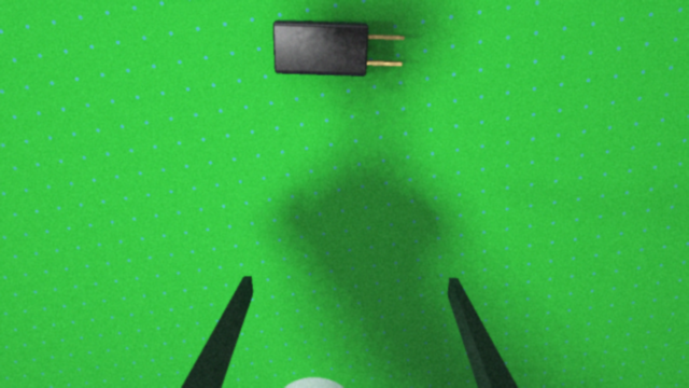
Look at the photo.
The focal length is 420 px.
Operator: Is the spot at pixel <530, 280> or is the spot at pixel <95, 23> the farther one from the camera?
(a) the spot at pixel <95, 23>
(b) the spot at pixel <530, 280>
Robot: (b) the spot at pixel <530, 280>
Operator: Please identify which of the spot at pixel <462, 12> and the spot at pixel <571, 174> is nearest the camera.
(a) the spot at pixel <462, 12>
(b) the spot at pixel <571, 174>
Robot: (a) the spot at pixel <462, 12>
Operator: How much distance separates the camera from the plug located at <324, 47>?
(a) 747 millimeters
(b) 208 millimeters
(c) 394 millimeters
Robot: (b) 208 millimeters
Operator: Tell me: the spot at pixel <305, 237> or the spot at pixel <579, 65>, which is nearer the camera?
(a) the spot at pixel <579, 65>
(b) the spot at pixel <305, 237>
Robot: (a) the spot at pixel <579, 65>
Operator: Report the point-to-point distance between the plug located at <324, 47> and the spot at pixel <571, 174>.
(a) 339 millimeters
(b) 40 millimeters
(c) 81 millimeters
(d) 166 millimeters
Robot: (d) 166 millimeters
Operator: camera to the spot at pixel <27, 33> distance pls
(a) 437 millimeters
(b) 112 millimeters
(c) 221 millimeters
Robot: (c) 221 millimeters
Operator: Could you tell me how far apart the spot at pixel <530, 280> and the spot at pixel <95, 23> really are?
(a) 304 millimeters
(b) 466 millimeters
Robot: (a) 304 millimeters
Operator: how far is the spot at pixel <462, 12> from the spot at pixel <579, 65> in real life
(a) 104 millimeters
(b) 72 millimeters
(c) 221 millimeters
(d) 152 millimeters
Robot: (b) 72 millimeters
